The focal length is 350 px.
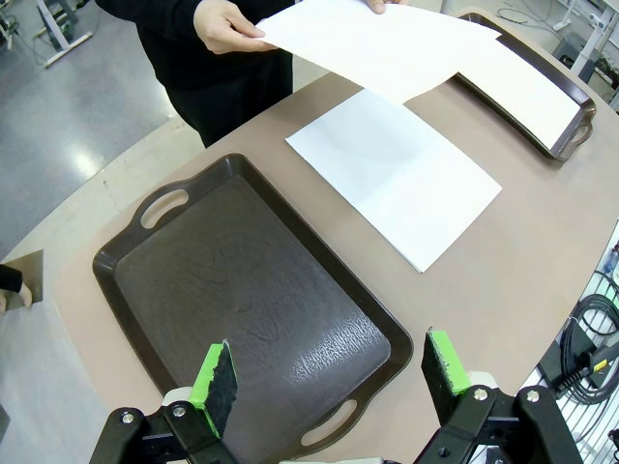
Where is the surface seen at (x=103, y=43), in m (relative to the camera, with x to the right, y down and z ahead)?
(-1.625, -1.529, 2.167)

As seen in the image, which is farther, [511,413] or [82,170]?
[82,170]

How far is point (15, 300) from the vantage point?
1.358 meters

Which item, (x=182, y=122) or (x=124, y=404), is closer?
(x=124, y=404)

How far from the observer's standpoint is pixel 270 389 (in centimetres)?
40.4

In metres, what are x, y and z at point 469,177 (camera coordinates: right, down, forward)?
(0.263, -0.091, 0.518)

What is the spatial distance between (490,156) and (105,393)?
717mm

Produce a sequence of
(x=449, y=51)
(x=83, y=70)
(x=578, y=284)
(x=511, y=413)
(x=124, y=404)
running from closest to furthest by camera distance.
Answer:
(x=511, y=413), (x=449, y=51), (x=124, y=404), (x=578, y=284), (x=83, y=70)

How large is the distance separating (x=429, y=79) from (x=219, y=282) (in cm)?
36.1

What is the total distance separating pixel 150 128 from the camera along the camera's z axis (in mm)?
1741

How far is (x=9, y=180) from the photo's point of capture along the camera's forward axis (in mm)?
1674

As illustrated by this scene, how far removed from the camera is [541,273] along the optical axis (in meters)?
0.453

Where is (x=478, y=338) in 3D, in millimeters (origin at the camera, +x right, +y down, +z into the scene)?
(233, 143, 421)

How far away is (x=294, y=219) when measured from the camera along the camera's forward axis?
47.6 centimetres

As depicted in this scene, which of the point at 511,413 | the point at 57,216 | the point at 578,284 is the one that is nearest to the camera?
the point at 511,413

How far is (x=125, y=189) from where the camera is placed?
158.4cm

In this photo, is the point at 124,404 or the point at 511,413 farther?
the point at 124,404

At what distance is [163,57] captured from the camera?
24.41 inches

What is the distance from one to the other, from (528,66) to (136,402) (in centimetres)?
99.6

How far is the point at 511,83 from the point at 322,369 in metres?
0.663

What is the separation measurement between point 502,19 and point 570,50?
867 mm

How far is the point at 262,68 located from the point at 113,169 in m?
1.290

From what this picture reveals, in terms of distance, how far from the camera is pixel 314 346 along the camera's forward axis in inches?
16.72
